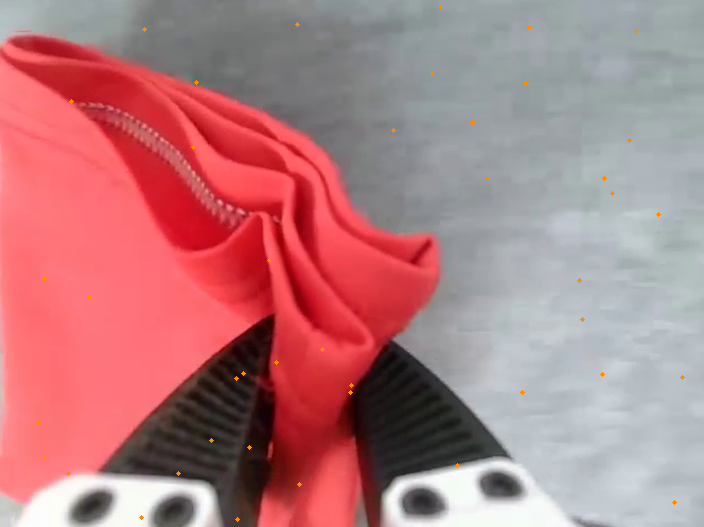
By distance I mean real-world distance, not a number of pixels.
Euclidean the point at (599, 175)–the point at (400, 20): 0.08 metres.
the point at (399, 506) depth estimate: 0.07 metres.
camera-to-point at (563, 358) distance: 0.17 metres.
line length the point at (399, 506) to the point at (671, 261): 0.13 metres.
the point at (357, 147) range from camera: 0.16 metres.
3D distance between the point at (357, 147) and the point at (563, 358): 0.10 metres.
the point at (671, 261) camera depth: 0.16 metres.
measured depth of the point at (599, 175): 0.15 metres.
